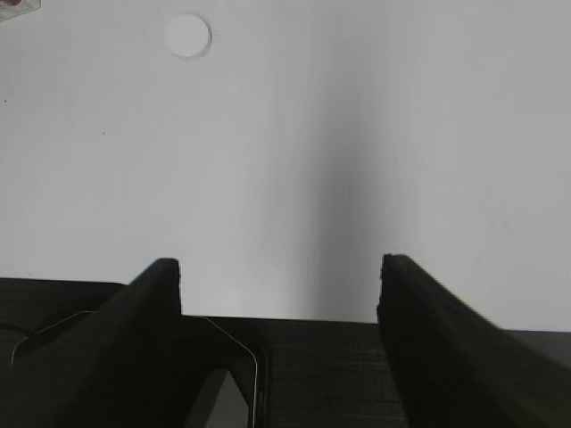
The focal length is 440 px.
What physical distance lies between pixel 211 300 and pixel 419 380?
291 mm

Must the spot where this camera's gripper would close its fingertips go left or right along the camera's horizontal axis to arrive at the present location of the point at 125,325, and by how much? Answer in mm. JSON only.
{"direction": "left", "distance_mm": 30}

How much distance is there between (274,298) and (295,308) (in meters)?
0.020

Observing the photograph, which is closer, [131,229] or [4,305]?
[131,229]

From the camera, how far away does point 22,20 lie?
1.299ft

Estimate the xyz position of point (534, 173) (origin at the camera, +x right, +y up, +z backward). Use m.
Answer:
(0.210, 0.021, -0.375)

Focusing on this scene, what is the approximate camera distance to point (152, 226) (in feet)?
1.226

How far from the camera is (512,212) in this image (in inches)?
14.64

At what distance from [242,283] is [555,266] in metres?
0.261

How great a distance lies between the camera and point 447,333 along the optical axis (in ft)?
0.266

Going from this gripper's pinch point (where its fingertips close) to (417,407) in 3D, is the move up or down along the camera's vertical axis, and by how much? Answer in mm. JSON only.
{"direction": "down", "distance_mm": 20}

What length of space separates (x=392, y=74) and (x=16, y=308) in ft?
3.144

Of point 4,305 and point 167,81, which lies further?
point 4,305

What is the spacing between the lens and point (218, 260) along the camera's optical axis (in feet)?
1.214

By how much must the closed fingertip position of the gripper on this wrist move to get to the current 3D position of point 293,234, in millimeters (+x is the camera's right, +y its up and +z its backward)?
(7, -6, -251)

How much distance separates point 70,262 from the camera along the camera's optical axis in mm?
371

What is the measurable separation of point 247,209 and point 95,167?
13.7 centimetres

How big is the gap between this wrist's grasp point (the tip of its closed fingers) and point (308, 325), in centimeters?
92.3

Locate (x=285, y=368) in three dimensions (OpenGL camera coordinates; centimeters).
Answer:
(-0.6, -38.8, -99.7)

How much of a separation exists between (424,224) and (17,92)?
14.64 inches

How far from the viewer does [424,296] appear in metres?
0.094

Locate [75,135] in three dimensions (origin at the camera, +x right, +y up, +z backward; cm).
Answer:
(-18.4, 5.4, -38.3)

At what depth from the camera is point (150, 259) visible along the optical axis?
1.216 ft

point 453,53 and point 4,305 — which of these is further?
point 4,305

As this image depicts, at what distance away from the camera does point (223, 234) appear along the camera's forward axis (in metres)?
0.372
